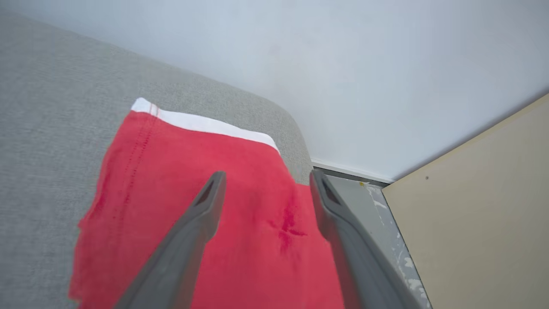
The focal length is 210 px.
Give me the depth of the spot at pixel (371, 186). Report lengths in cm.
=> 103.7 cm
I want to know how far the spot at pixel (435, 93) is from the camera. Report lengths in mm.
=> 584 mm
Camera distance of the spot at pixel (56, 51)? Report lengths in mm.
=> 211 mm
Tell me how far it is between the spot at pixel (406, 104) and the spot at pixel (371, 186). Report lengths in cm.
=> 51.5 cm
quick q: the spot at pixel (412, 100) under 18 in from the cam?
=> no
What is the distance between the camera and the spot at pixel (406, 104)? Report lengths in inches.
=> 23.9 in
